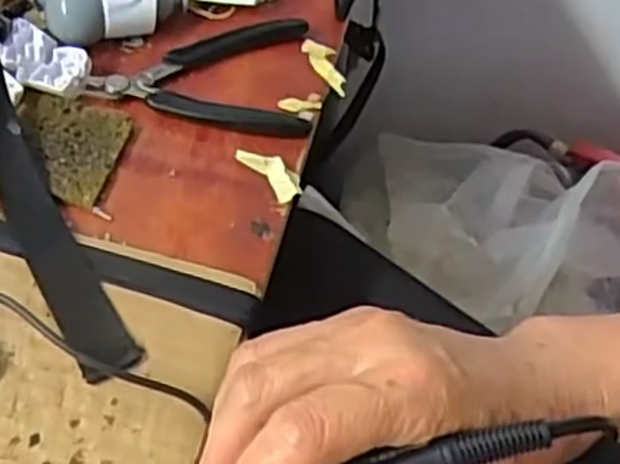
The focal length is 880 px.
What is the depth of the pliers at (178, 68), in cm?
46.7
